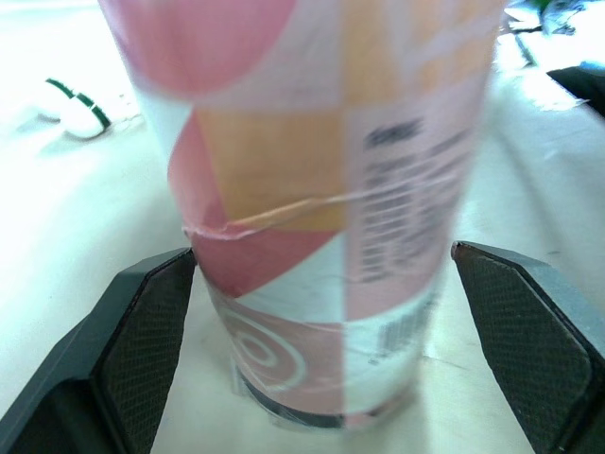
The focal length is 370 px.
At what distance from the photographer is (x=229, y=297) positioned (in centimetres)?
7.3

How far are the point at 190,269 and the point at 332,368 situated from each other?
0.135 ft

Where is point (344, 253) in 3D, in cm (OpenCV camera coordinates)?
(0.7, 0.4, 6.0)

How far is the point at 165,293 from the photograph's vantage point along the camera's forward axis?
0.260 feet

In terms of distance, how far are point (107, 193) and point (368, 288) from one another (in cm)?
18.5

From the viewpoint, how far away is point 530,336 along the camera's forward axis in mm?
68

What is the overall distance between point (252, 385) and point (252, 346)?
0.90 inches

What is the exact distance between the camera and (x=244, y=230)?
0.060m

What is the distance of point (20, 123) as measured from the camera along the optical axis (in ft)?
0.934

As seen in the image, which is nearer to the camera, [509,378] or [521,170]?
[509,378]

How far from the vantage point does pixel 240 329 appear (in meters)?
0.079

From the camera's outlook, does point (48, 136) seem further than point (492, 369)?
Yes

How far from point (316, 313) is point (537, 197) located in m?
0.156

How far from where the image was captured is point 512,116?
0.243 m

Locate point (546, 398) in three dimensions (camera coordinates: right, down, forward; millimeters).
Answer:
(42, 30, 64)

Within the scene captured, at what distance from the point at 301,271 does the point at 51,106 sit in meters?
0.271

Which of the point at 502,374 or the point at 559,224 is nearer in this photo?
the point at 502,374

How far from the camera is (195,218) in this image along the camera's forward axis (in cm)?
6.6

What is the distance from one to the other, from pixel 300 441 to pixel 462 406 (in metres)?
0.046

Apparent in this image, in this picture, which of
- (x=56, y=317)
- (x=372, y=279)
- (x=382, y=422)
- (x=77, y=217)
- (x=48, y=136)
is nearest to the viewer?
(x=372, y=279)

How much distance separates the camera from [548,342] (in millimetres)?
63

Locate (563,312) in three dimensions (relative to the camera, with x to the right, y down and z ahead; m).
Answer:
(0.044, 0.014, 0.062)

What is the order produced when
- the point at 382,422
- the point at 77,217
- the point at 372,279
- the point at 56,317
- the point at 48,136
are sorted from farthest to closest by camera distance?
the point at 48,136
the point at 77,217
the point at 56,317
the point at 382,422
the point at 372,279
